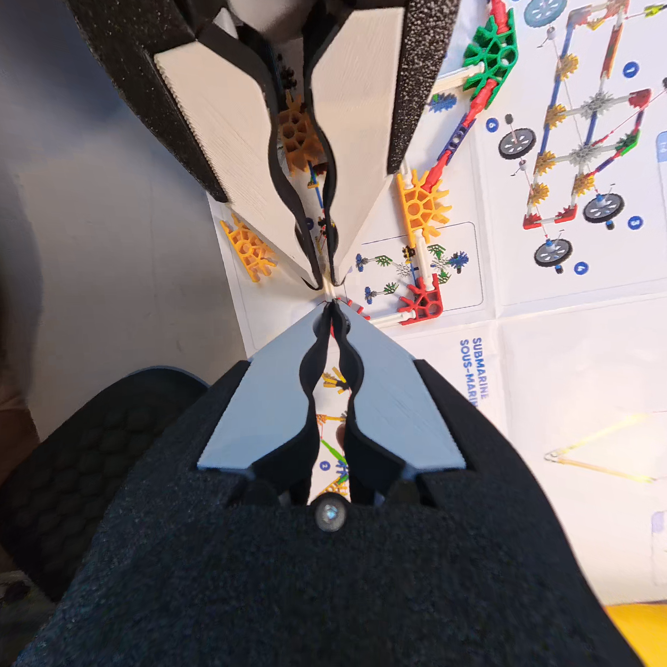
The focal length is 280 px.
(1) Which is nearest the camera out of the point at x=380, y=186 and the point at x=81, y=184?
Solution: The point at x=380, y=186.
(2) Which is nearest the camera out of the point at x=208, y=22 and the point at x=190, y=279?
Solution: The point at x=208, y=22.
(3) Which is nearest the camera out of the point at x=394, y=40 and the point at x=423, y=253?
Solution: The point at x=394, y=40.
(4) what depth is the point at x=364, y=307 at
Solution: 161 millimeters.
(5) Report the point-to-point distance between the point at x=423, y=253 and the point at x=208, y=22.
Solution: 118 millimeters.
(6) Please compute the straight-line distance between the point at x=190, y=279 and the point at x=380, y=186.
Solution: 121 millimeters.
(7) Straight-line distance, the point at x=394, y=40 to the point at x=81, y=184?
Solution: 182 millimeters.
